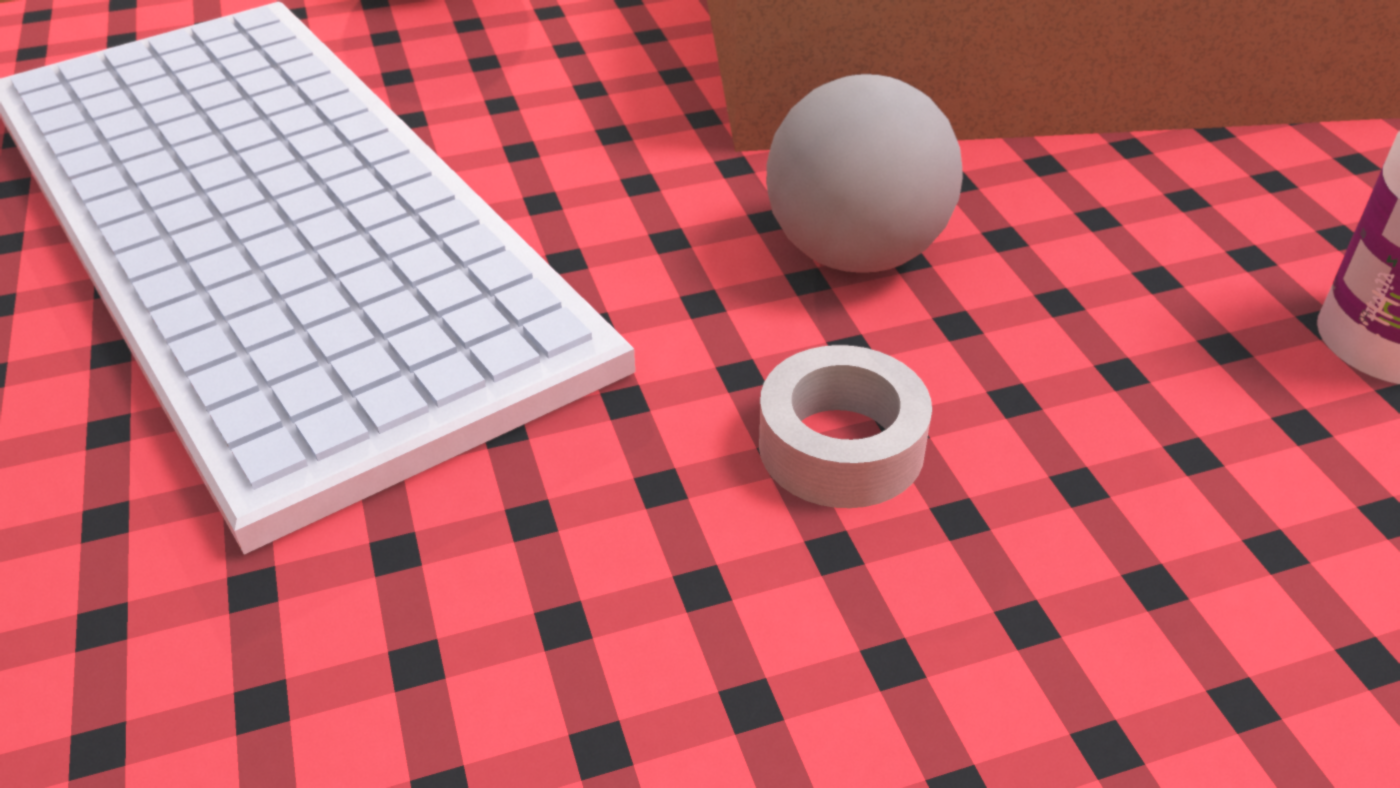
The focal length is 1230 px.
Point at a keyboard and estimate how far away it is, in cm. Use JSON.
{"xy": [296, 267], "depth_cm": 41.4}
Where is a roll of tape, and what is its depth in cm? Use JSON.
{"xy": [841, 461], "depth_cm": 34.3}
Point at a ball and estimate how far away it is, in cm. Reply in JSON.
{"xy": [864, 173], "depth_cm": 38.9}
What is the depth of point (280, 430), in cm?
35.7
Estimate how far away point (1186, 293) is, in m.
0.426
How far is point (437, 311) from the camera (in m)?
0.396
